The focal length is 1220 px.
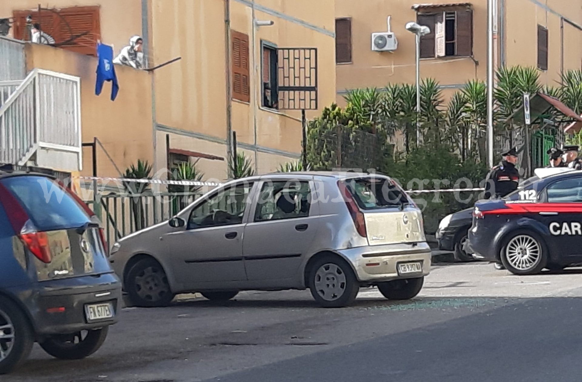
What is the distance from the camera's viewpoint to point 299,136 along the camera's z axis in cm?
2866

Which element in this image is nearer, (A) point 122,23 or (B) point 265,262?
(B) point 265,262

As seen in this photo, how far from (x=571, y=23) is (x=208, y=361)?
120ft

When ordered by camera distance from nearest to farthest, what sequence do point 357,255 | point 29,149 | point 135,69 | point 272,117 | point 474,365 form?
point 474,365 → point 357,255 → point 29,149 → point 135,69 → point 272,117

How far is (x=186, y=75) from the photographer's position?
77.4 feet

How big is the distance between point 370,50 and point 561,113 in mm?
10738

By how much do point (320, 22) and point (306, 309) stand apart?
17.4 metres

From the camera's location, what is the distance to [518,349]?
9.51 meters

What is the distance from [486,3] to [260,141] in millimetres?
14038

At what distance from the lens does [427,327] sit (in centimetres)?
1113

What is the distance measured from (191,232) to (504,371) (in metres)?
6.15

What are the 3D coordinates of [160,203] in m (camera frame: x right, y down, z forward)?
(-1.98, 0.20, 18.47)

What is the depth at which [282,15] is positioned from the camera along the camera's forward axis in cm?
2802

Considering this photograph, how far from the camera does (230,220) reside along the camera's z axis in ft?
45.8

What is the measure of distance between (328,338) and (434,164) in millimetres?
14609

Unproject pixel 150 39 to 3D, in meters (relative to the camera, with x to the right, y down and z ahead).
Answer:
(-2.56, -2.75, 22.08)

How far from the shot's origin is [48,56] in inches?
758

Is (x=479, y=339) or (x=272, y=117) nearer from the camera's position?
(x=479, y=339)

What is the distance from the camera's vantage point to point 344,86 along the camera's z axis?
40.5 m

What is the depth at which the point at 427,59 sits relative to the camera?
1547 inches

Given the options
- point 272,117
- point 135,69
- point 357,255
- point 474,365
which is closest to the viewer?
point 474,365

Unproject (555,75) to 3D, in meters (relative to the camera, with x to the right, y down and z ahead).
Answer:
(9.22, -4.03, 42.44)

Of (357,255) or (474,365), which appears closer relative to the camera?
(474,365)
